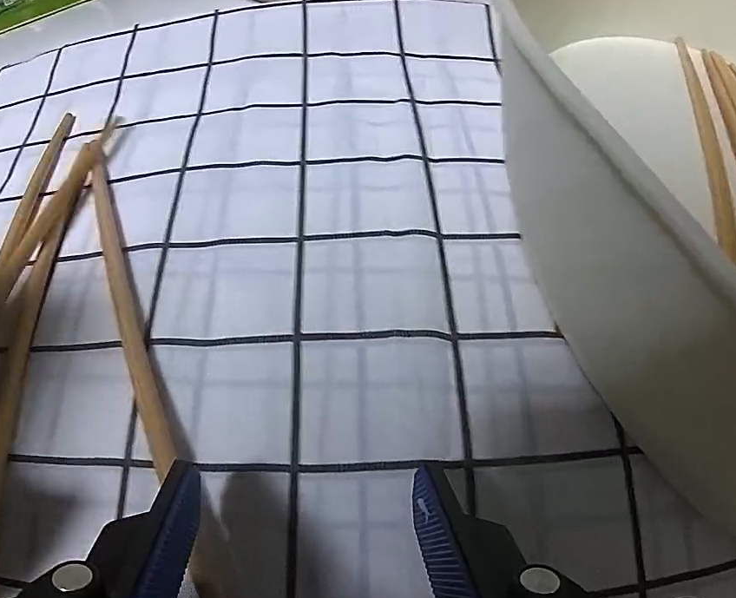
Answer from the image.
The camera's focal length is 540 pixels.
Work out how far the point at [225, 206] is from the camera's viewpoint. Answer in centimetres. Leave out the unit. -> 19
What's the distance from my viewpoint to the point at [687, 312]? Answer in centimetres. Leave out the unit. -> 8
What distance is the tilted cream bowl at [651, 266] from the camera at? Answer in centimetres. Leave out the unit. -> 9
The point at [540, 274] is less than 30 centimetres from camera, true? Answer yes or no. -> yes
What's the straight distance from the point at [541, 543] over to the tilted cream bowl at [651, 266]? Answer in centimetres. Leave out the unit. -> 8
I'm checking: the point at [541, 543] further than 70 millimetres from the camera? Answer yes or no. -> yes
